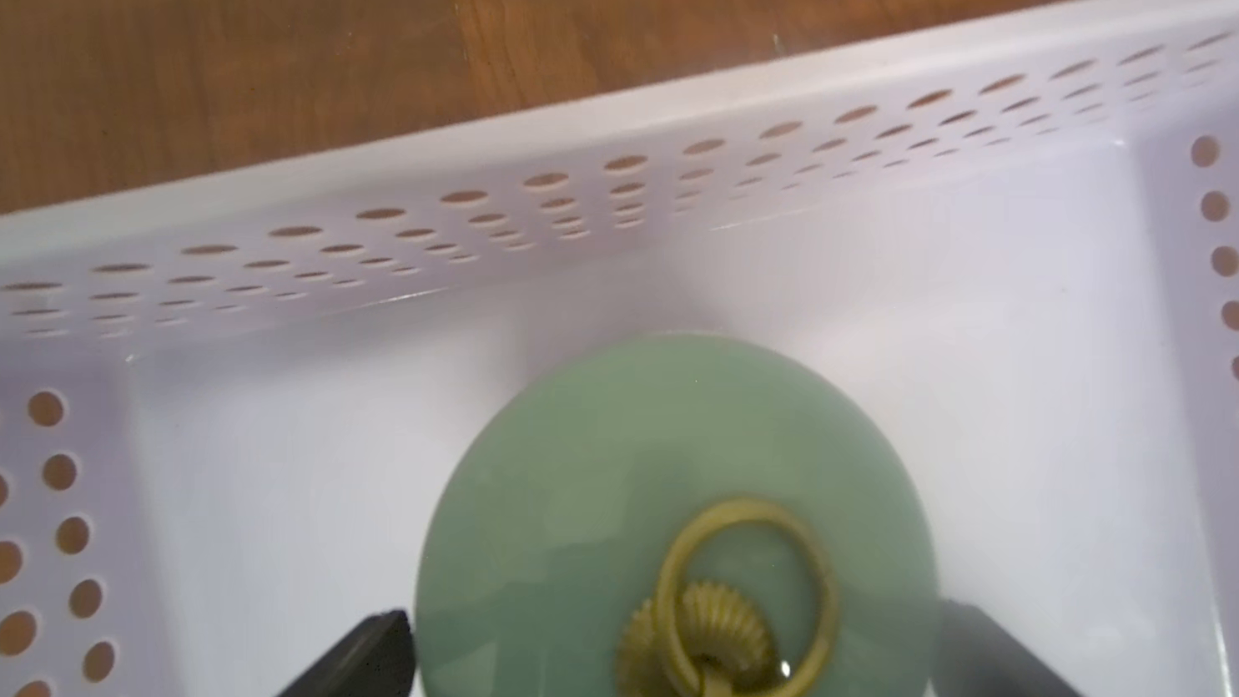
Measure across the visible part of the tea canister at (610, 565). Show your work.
Actual span ~ 7.8 cm
Opposite edges: (420, 565), (934, 565)
Apparent span = 934 - 420 = 514 px
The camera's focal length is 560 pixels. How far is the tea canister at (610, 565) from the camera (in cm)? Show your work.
Depth = focal length * actual span / apparent span = 560 * 7.8 / 514 = 8.5 cm
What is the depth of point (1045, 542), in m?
0.176
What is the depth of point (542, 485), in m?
0.081
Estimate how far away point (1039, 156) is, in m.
0.177
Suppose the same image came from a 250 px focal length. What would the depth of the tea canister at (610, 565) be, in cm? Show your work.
Depth = focal length * actual span / apparent span = 250 * 7.8 / 514 = 3.8 cm
